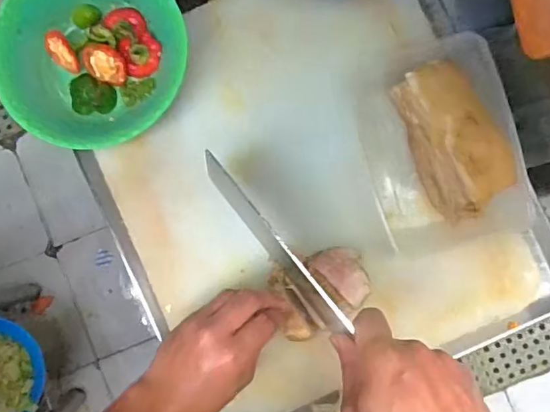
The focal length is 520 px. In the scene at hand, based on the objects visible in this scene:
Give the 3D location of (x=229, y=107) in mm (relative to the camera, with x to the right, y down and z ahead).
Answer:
(-47, -96, 506)

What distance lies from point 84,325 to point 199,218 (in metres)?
0.856

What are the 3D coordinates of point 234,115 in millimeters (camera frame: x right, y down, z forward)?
(-42, -88, 508)

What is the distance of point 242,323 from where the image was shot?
398mm

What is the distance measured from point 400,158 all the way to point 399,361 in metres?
0.229

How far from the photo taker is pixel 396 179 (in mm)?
509

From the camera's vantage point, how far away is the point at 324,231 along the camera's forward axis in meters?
0.516

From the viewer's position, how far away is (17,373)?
907mm

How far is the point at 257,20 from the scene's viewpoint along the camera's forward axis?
1.730 ft

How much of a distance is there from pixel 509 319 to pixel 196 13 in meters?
0.426

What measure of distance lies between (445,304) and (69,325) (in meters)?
0.979

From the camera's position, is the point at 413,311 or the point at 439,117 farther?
the point at 413,311

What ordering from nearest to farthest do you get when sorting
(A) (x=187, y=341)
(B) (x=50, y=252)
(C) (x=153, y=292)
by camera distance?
(A) (x=187, y=341) → (C) (x=153, y=292) → (B) (x=50, y=252)

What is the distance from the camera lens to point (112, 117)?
0.485 m

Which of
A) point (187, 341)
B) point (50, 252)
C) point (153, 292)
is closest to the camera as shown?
point (187, 341)

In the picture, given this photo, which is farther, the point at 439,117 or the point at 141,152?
the point at 141,152

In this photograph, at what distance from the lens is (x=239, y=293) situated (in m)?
0.419

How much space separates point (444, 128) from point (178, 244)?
0.255 meters

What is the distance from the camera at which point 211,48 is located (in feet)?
1.678

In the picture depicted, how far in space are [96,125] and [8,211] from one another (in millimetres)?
895

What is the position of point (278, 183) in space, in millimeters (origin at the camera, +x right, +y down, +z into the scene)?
(2, -21, 516)

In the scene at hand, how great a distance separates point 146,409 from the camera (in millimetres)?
376
